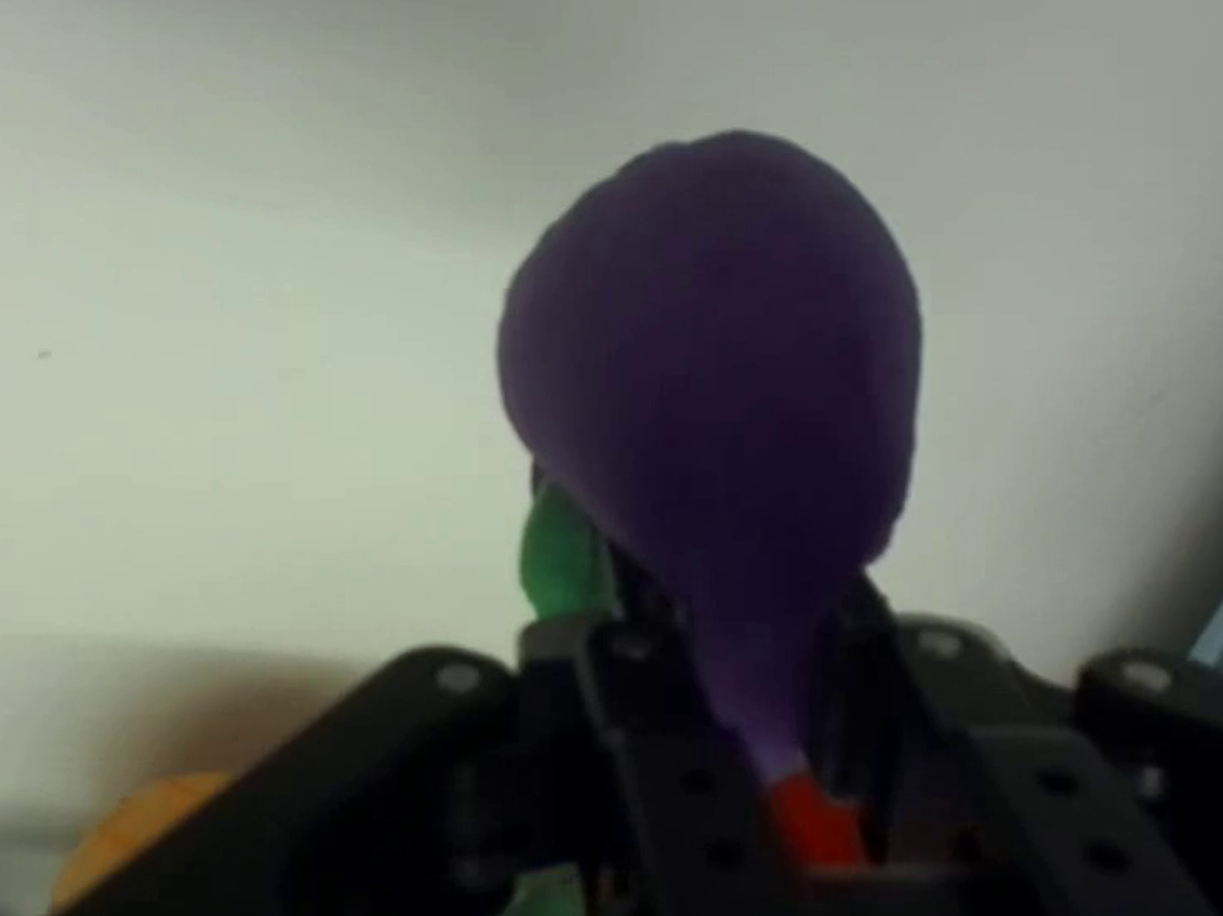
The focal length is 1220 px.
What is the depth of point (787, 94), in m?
0.273
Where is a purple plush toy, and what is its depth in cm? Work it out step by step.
Location: (712, 323)
Edge pixels: (610, 539), (919, 315)
Span in pixels = √((919 − 610)² + (539 − 315)²) = 382 px
Physical span ≈ 4.5 cm
Depth = focal length × physical span / span in pixels = 1220 × 4.5 / 382 = 14.4 cm
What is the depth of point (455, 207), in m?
0.274
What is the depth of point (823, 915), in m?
0.083
